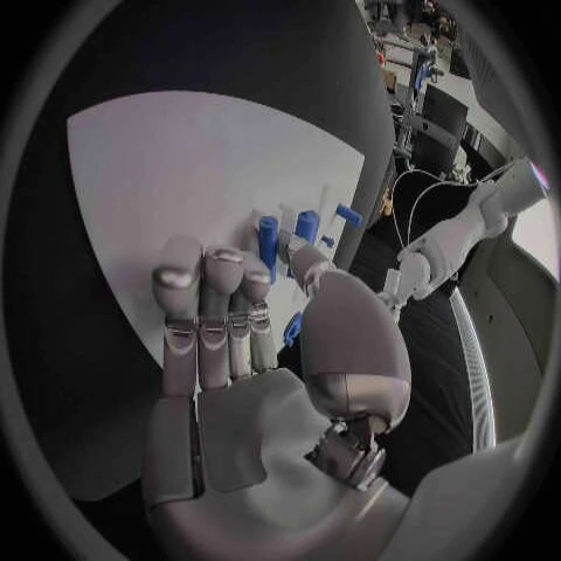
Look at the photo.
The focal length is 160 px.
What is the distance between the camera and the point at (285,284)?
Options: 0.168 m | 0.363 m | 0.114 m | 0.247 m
0.247 m

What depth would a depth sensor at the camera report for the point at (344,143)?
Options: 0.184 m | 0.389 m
0.184 m

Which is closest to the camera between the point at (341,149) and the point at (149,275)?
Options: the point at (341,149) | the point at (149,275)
the point at (149,275)

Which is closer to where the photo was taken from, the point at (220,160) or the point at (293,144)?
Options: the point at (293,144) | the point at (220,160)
the point at (220,160)

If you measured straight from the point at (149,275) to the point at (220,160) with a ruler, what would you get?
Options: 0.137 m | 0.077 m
0.077 m

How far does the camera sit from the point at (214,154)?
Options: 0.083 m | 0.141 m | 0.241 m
0.083 m

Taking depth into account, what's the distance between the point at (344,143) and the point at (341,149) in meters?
0.010 m

